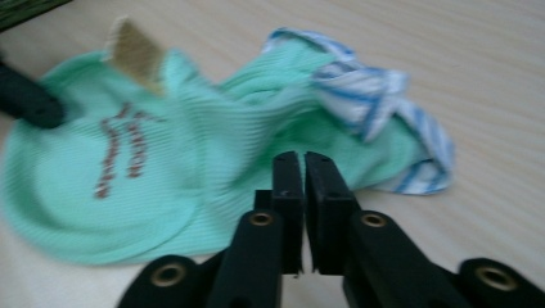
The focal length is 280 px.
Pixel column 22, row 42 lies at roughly 25.4 centimeters from the camera.
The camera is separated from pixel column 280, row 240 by 6.1 centimeters.
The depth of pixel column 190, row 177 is 15.0 centimeters.
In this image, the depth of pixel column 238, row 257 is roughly 5.6 centimeters.
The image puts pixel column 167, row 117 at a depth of 18.2 centimeters.
